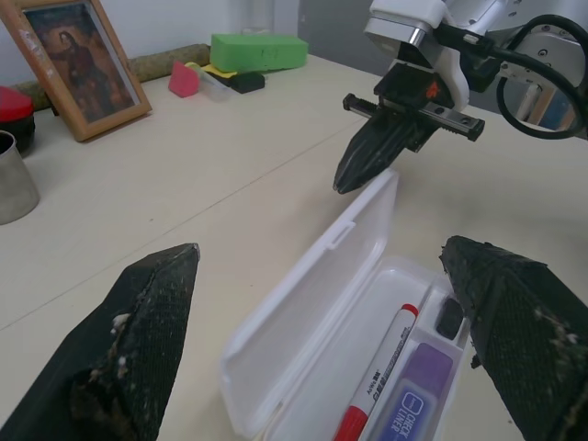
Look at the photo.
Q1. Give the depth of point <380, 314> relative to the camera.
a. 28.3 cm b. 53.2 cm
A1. a

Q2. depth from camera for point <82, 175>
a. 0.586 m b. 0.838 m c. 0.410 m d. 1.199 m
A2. c

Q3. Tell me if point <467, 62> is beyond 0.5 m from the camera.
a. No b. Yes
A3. a

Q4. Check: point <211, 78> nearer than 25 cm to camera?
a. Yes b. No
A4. b

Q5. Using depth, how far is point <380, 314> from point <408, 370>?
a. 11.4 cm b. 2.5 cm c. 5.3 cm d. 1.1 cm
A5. c

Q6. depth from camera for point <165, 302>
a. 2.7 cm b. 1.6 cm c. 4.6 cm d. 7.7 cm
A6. d

